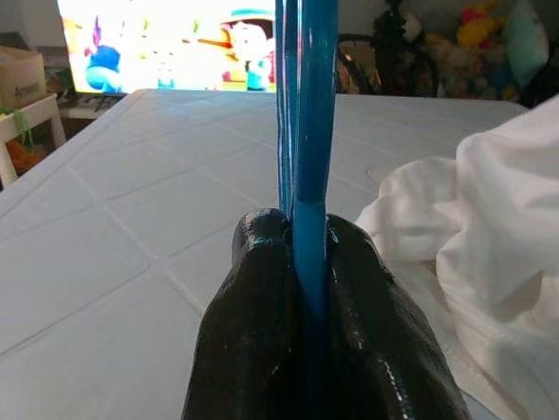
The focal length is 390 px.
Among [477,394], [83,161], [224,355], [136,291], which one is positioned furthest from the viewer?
[83,161]

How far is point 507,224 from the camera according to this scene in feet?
0.721

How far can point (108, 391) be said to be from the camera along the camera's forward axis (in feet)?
0.645

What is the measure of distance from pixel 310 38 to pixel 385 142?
1.698ft

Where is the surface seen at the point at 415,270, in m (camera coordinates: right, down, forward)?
(0.080, 0.035, 0.229)

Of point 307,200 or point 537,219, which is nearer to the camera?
point 307,200

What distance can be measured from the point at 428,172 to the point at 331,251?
20.3cm

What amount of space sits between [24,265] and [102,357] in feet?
0.383

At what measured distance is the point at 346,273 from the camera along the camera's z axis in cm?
6.7

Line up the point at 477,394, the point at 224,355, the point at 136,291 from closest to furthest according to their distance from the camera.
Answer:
the point at 224,355 → the point at 477,394 → the point at 136,291

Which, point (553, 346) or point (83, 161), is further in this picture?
point (83, 161)

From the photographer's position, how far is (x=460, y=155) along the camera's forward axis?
253 mm

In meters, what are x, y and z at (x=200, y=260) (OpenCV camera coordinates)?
(-0.059, 0.038, 0.294)

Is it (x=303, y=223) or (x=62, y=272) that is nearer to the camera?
(x=303, y=223)

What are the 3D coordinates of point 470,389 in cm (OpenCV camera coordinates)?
(8.8, 8.3, 18.1)

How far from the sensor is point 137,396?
194 mm

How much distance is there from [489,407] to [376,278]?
15.0cm

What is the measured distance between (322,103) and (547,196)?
0.691 feet

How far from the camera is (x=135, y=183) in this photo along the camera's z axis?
15.78 inches

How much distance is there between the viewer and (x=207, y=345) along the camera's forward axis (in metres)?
0.061

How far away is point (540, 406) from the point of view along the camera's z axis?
173 millimetres

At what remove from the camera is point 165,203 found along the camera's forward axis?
370 millimetres

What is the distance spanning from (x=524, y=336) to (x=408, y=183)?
0.337 ft
